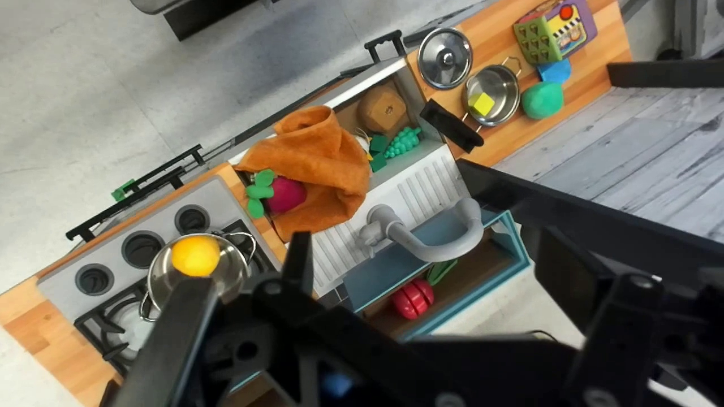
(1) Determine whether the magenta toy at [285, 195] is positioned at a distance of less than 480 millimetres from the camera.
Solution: no
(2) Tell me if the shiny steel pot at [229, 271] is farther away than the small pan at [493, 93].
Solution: no
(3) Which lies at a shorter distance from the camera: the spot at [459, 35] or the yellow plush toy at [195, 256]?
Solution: yellow plush toy at [195, 256]
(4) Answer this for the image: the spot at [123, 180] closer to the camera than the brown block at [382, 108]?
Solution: no
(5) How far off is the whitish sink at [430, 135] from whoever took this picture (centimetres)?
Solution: 74.0
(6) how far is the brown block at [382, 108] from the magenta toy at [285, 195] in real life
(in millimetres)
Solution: 216
